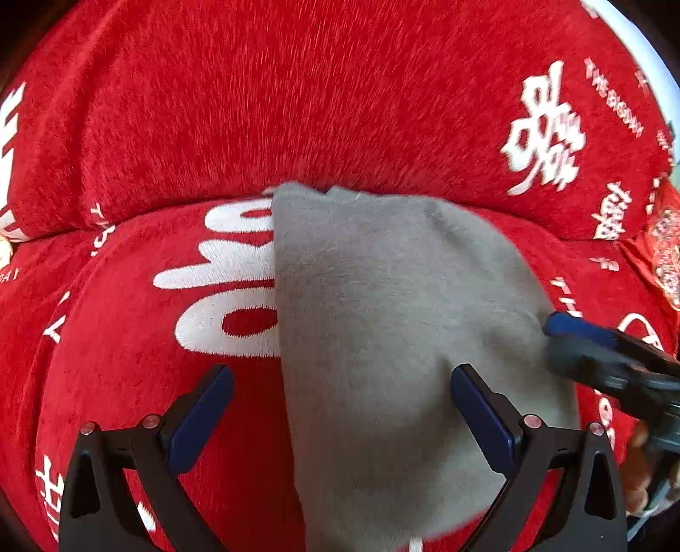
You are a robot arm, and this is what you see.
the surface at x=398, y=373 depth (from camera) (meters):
0.118
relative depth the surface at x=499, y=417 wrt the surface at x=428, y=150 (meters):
-0.133
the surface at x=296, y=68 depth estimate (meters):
0.137
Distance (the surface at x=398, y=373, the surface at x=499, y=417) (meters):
0.054
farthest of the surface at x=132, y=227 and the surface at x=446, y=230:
surface at x=132, y=227
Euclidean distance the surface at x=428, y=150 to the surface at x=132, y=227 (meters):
0.320
